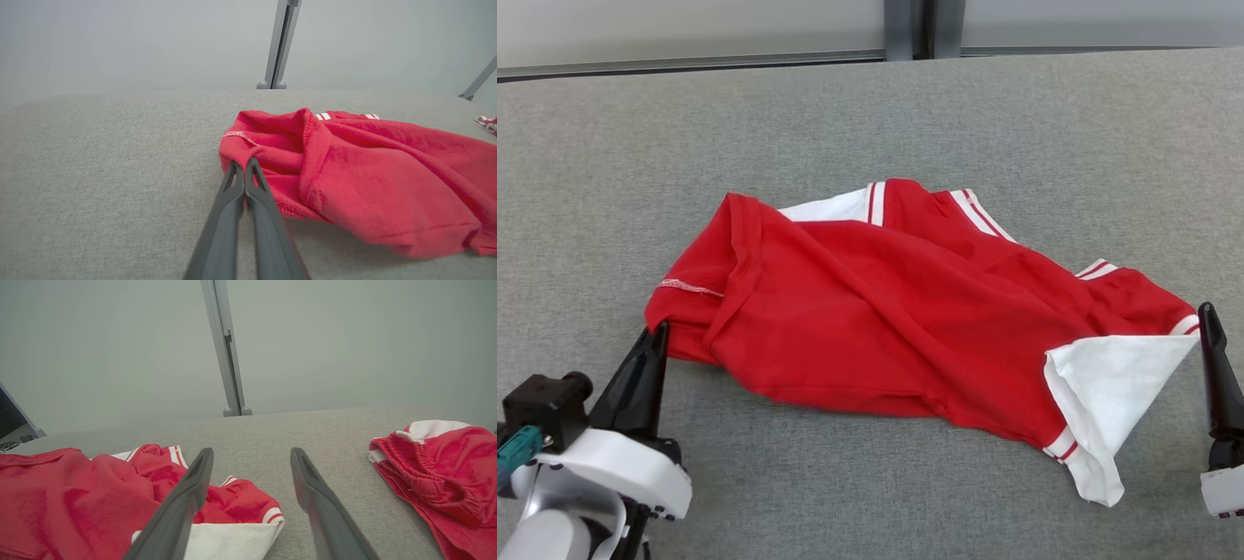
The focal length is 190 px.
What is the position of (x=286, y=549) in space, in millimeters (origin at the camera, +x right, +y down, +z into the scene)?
(34, 100, 168)

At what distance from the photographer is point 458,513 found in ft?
0.481

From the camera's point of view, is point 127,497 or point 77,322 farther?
point 77,322

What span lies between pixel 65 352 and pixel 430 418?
1.095 m

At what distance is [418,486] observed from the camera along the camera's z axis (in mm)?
167

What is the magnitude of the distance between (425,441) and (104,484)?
0.353 m

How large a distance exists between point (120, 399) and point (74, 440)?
40.8 centimetres

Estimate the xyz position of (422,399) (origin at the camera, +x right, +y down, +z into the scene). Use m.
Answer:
(0.609, -0.128, 0.638)

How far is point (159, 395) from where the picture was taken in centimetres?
75.3

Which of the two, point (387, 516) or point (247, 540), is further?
point (387, 516)

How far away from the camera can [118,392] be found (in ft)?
2.503

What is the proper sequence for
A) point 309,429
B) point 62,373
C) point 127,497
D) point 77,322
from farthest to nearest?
point 62,373
point 77,322
point 309,429
point 127,497

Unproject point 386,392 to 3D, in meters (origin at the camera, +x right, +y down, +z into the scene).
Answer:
(0.479, -0.154, 0.645)

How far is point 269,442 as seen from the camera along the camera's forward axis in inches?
12.04

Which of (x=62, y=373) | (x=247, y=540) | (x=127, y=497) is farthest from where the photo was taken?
(x=62, y=373)

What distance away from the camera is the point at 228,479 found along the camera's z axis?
243 mm

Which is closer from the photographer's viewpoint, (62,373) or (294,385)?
(294,385)

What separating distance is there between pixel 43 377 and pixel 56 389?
2.45 inches

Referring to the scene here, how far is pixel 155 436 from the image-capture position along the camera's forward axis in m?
0.382

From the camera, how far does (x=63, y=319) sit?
620 millimetres

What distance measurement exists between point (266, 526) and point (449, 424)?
0.273m

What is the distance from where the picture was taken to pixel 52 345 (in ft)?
2.205

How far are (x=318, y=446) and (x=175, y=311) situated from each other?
1.960 ft
